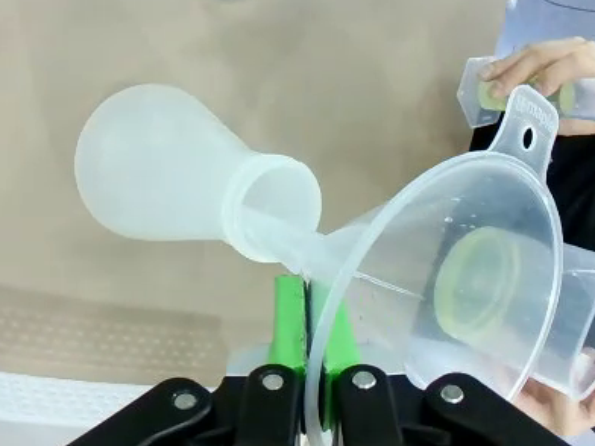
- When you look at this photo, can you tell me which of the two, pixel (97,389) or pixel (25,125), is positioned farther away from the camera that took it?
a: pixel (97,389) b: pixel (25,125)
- a
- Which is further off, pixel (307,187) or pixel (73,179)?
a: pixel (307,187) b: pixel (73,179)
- b
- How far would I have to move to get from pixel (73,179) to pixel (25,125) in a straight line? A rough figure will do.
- 0.05 m.
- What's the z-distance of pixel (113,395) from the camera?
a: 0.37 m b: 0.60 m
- a
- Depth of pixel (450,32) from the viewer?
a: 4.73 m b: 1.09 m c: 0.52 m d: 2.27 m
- c
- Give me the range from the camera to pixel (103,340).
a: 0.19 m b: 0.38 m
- b
